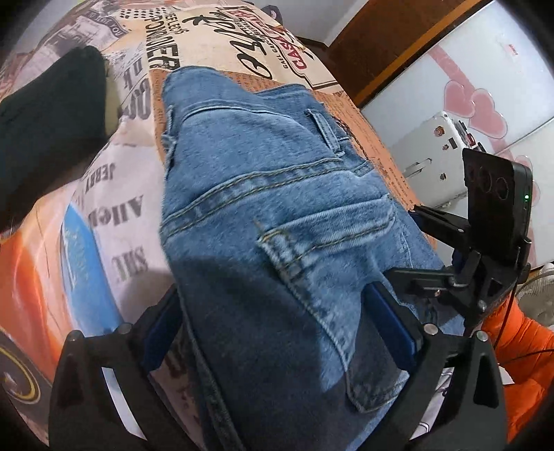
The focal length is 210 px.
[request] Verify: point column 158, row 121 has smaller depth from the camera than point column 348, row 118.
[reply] Yes
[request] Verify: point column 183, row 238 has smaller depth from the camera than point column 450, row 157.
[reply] Yes
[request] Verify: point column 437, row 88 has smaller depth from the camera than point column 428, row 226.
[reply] No
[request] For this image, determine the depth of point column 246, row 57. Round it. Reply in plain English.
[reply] That's 24 centimetres.
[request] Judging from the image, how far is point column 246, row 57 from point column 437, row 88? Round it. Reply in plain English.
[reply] My estimate is 118 centimetres.
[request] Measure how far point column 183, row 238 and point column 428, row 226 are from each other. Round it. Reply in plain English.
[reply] Close to 22 centimetres.
